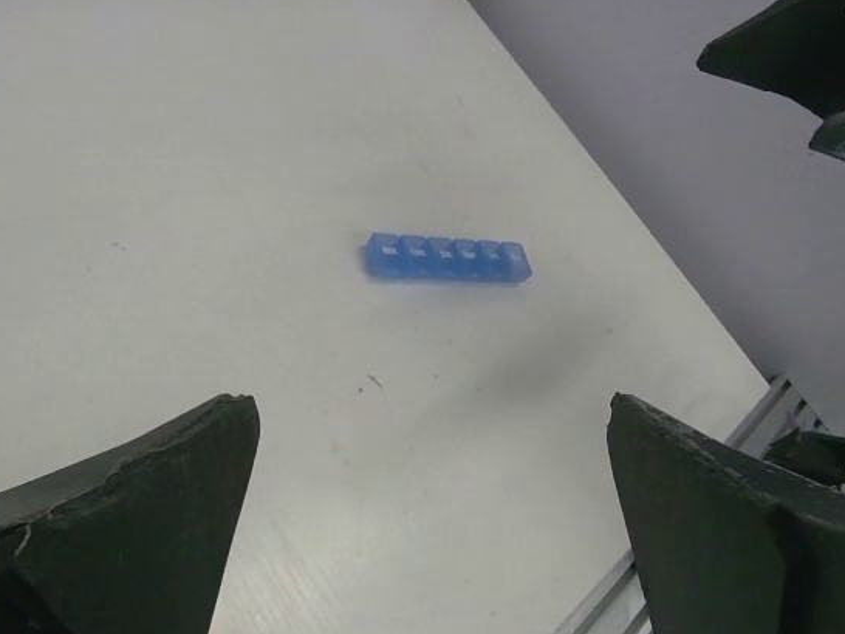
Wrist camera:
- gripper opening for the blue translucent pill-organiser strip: 39 mm
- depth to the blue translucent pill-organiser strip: 525 mm
